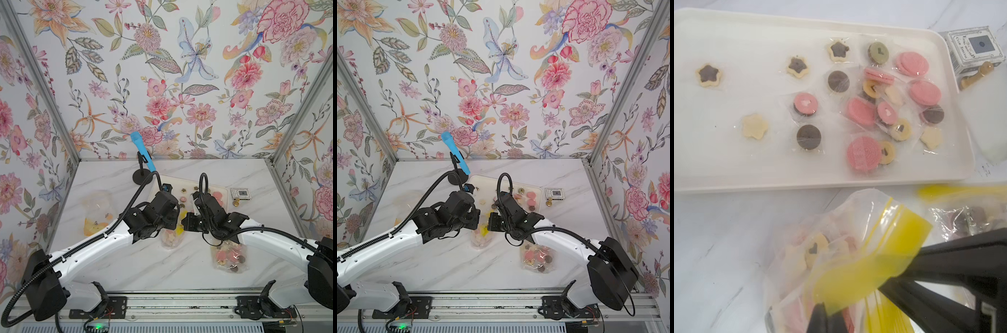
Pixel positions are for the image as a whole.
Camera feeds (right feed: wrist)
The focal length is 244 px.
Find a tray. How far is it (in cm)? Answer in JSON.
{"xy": [747, 187], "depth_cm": 27.3}
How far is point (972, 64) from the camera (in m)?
0.378
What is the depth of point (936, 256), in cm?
12.9
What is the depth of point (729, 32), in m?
0.327
